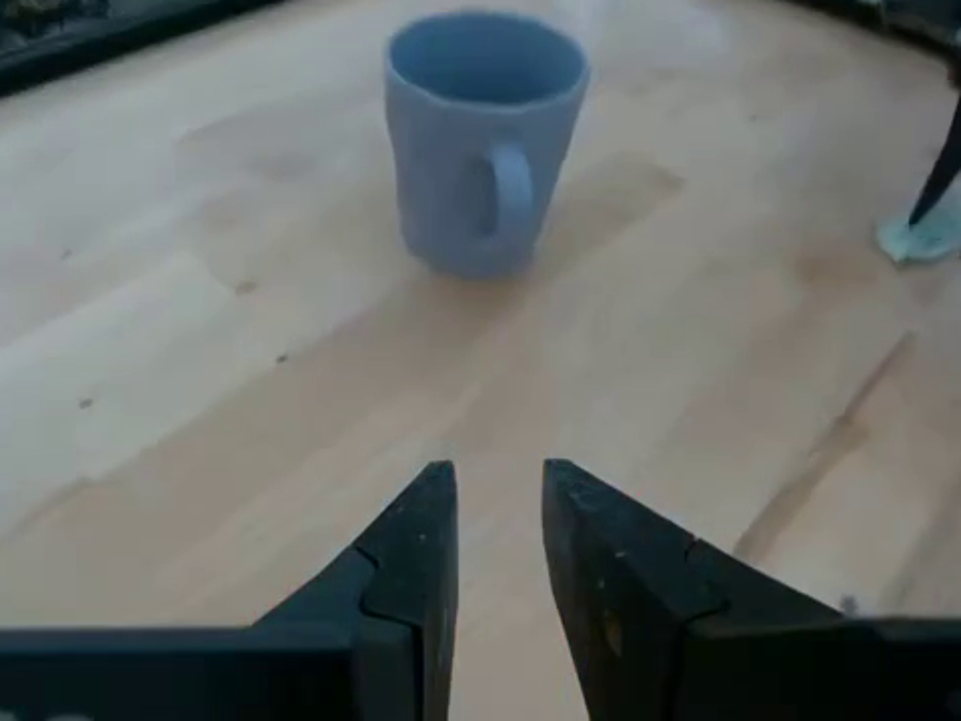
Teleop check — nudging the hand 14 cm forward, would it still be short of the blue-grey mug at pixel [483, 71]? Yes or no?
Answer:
yes
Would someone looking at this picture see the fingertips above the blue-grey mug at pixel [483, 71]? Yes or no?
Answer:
No.
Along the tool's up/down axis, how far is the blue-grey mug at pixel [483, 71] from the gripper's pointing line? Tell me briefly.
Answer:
You need 8.3 cm up.
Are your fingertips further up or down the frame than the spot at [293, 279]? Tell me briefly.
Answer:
The fingertips are further down in the frame.
